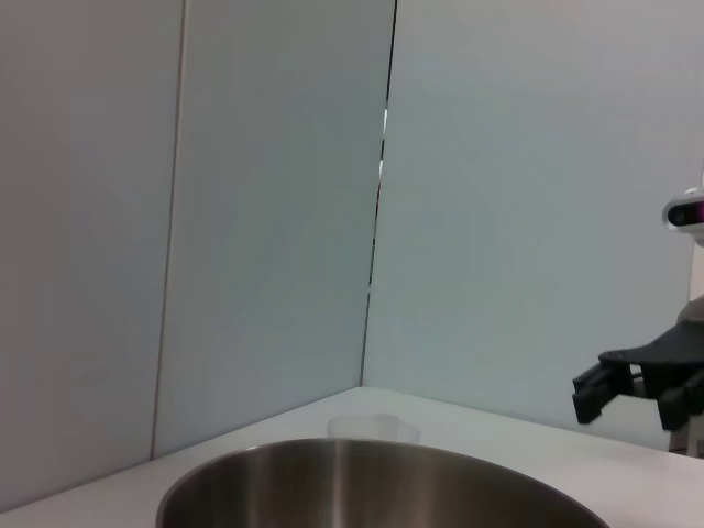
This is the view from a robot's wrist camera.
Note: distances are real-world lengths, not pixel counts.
<question>Tell me the distance between the point at 516,221 and the point at 21,150.</question>
<answer>About 23.0 in</answer>
<question>distance camera the point at 21,150</question>
<answer>About 18.1 in</answer>
<question>i need the depth for the point at 141,185</question>
<answer>About 21.9 in</answer>
<question>camera to the point at 308,188 distance pls</question>
<answer>About 30.7 in</answer>
<question>Find the depth of the point at 507,457.</question>
<answer>About 27.4 in</answer>
<question>Would you say the point at 216,128 is behind the point at 418,472, depth-wise, from the camera's view?</question>
<answer>Yes</answer>
<question>Could you tell me how far apart the point at 141,185 and the point at 308,188 really are?</question>
<answer>About 10.1 in</answer>
<question>Depth of the point at 516,221 from the viewer?</question>
<answer>About 33.4 in</answer>
